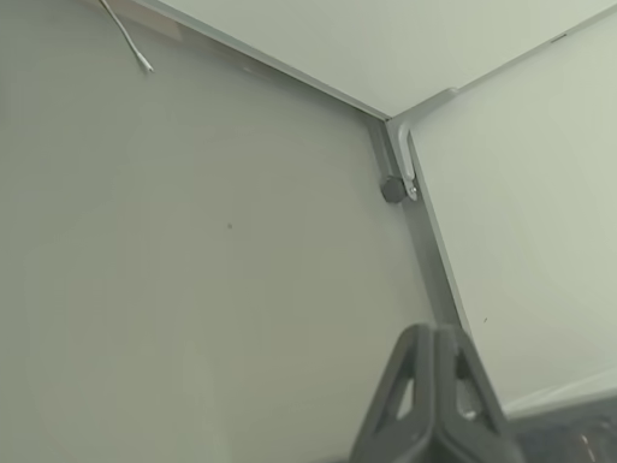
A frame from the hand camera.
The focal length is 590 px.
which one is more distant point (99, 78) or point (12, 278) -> point (99, 78)
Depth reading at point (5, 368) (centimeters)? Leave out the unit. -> 56.6
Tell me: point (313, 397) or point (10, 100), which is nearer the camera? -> point (10, 100)
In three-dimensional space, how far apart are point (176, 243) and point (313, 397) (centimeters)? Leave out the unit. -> 28.1
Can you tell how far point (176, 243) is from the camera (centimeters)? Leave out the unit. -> 78.3
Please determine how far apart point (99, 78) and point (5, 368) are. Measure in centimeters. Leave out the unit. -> 38.7
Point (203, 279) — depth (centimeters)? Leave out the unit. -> 79.0
